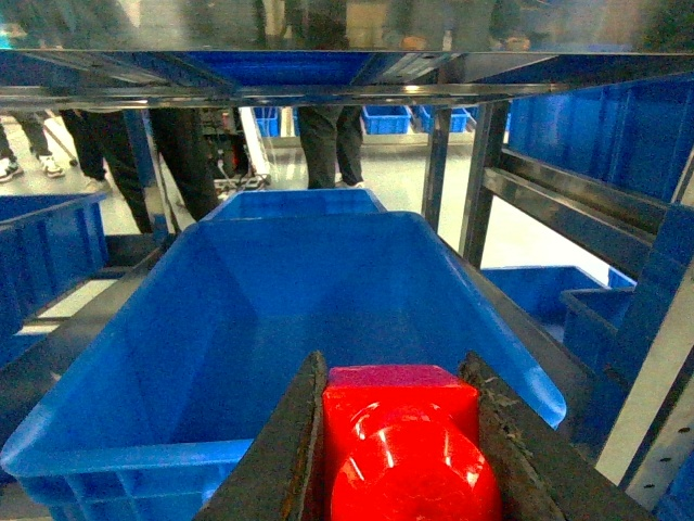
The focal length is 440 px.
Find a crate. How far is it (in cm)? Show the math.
Pixel: (141, 433)
Opposite edges: (39, 403), (479, 290)
Size in the image = √((479 − 39)² + (403 − 290)²) = 454 px
Actual size ≈ 35.4 cm
Distance = focal length × actual size / size in the image = 440 × 35.4 / 454 = 34.3 cm
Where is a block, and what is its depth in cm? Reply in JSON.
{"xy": [401, 445], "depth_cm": 6.9}
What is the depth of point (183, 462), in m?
0.225
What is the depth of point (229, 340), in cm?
63.2
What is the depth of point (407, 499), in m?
0.063
